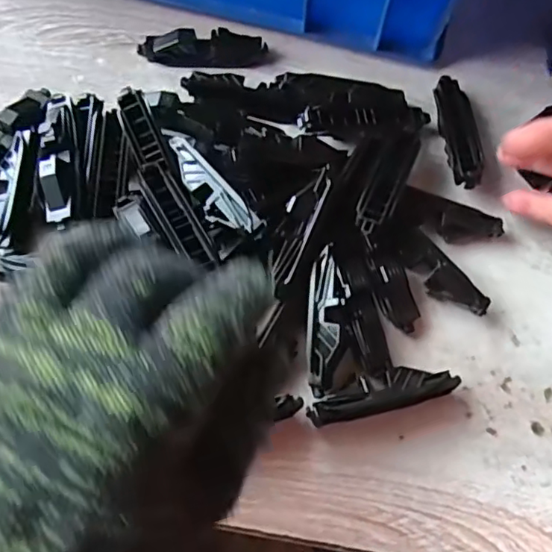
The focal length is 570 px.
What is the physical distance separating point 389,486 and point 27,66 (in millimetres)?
339

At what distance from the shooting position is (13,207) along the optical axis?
32.2 centimetres

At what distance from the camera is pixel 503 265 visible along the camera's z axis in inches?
13.43

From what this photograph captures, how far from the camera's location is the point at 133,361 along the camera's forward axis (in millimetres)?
182

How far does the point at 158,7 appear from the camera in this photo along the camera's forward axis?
1.292 feet

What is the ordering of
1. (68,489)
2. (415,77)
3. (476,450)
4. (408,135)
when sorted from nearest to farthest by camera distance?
(68,489), (476,450), (408,135), (415,77)

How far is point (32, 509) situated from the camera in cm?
17.9

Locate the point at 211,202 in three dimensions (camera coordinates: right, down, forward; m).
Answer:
(-0.035, -0.040, 0.309)

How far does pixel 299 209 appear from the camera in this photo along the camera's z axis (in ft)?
1.031

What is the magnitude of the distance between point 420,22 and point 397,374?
0.707 ft

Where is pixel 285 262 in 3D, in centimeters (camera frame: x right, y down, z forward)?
(0.5, -0.7, 30.6)

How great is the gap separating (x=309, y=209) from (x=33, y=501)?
19.6cm

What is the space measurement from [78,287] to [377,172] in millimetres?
191

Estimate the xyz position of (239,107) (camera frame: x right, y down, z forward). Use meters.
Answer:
(-0.023, -0.105, 0.354)

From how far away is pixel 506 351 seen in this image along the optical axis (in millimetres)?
325

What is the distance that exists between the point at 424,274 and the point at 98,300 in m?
0.204

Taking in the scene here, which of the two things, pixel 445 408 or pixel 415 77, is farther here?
pixel 415 77

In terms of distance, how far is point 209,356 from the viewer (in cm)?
18.9

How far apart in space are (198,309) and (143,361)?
26 mm

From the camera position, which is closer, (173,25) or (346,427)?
(346,427)

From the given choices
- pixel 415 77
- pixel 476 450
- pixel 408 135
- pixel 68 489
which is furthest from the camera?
pixel 415 77

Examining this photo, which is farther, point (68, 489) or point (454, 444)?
point (454, 444)

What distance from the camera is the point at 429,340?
1.063ft
